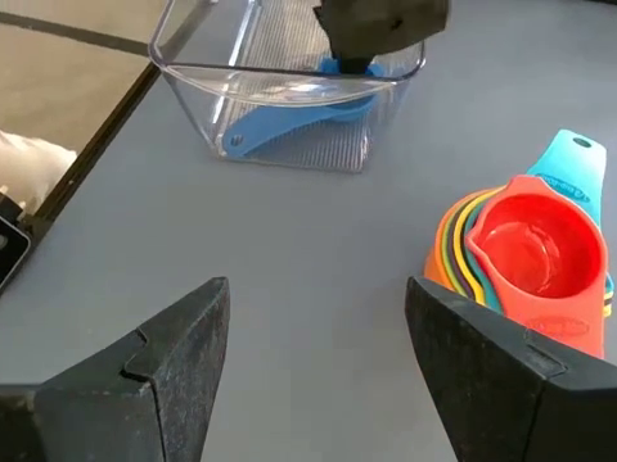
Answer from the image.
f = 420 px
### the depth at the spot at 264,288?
10.6 inches

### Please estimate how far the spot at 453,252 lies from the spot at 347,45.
4.9 inches

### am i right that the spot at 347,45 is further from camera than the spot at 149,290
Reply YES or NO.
NO

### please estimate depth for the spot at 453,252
8.6 inches

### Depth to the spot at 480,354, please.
3.0 inches

